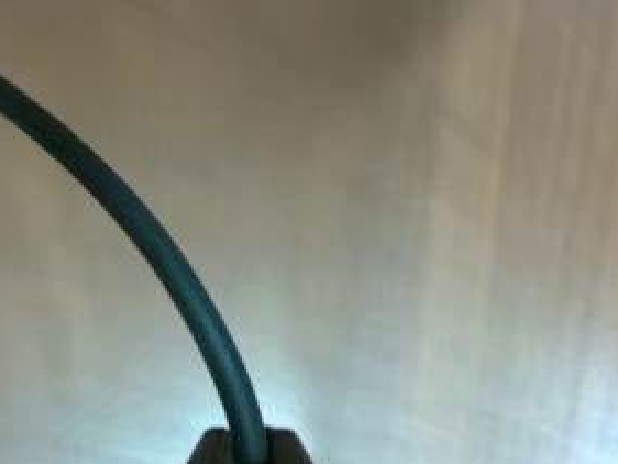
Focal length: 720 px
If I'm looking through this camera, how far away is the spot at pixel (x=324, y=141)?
~0.126 m

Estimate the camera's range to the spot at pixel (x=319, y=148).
~0.126 m

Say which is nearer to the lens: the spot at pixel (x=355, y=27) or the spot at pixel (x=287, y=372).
the spot at pixel (x=355, y=27)

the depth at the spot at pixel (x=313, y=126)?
~0.125 m

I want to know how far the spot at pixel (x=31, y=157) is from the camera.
~0.123 m

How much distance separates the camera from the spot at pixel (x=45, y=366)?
~0.136 m

